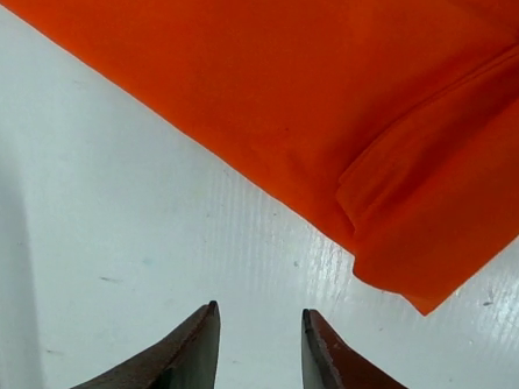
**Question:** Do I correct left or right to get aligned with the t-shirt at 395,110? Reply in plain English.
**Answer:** With the gripper as reference, the t-shirt at 395,110 sits to the right.

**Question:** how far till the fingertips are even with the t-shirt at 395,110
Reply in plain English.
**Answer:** The axial distance from the jaws to the t-shirt at 395,110 is 100 millimetres.

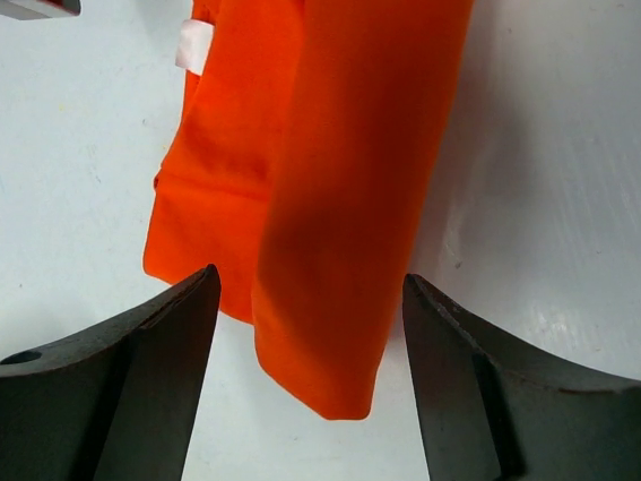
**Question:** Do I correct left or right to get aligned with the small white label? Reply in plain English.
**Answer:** With the gripper as reference, the small white label sits to the left.

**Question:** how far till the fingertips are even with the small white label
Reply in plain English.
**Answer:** The axial distance from the jaws to the small white label is 141 millimetres.

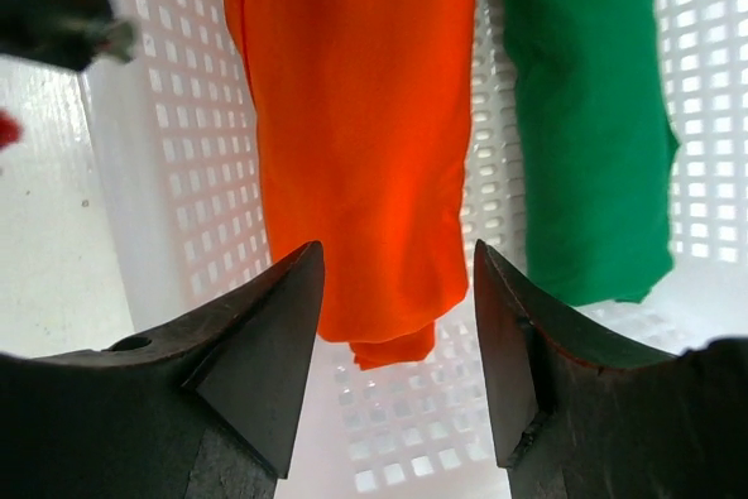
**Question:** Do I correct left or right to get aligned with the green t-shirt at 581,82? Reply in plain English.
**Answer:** With the gripper as reference, the green t-shirt at 581,82 sits to the right.

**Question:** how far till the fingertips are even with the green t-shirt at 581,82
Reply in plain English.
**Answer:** The axial distance from the jaws to the green t-shirt at 581,82 is 58 millimetres.

